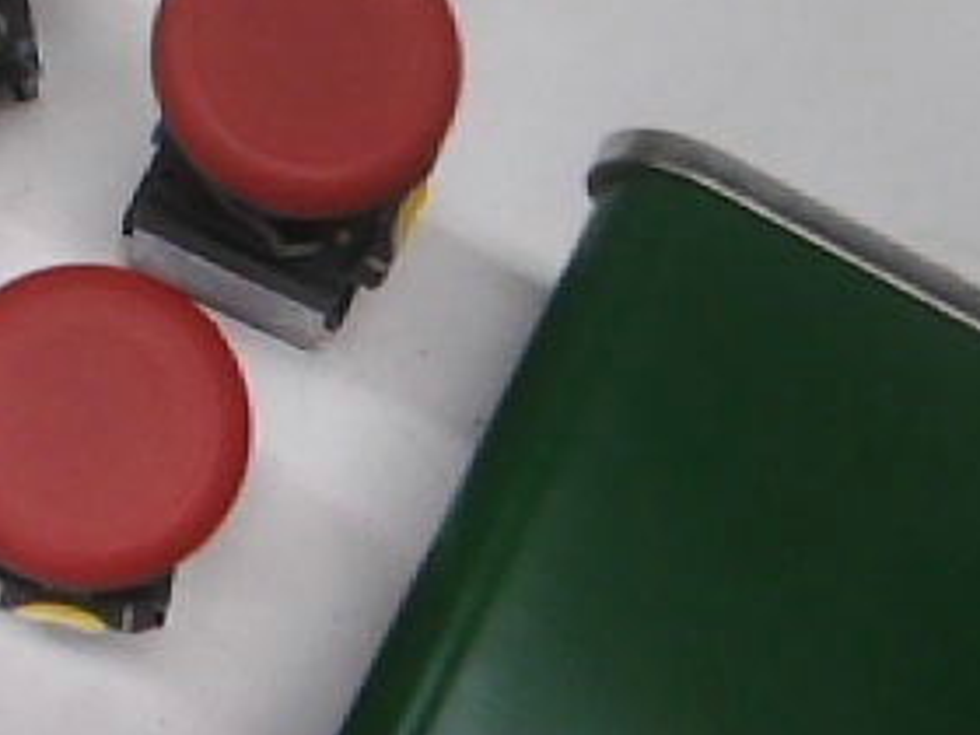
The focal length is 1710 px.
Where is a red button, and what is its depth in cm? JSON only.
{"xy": [302, 36], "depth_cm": 20.7}
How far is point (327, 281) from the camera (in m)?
0.25
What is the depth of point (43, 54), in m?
0.28
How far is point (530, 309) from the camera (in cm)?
28.3
